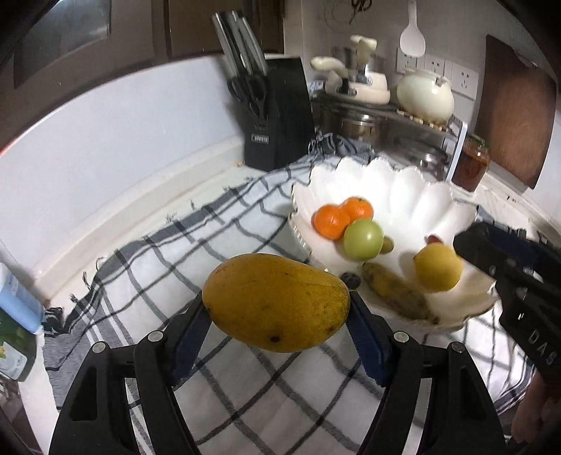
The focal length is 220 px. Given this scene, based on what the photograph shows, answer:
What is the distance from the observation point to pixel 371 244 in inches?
8.71

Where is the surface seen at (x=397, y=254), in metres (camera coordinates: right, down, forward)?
(0.158, 0.022, 0.254)

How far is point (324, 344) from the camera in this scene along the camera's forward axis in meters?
0.187

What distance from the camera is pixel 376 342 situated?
70 millimetres

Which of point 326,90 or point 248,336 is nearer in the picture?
point 248,336

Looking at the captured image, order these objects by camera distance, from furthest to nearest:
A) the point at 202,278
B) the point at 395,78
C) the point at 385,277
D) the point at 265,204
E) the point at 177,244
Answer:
the point at 395,78 > the point at 265,204 > the point at 177,244 > the point at 202,278 > the point at 385,277

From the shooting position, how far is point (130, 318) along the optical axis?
20.2cm

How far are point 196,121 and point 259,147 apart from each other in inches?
5.35

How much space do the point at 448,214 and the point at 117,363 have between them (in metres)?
0.402

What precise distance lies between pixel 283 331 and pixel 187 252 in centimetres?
22.4

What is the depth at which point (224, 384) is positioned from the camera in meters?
0.160

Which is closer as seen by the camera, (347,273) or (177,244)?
(347,273)

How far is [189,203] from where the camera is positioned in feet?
1.170

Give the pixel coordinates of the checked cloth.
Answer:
(147,266)

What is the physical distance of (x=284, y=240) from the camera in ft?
0.941

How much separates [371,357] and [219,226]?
273mm

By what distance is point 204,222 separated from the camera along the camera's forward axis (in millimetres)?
313

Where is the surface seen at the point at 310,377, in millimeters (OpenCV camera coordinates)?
(29, 126, 164)
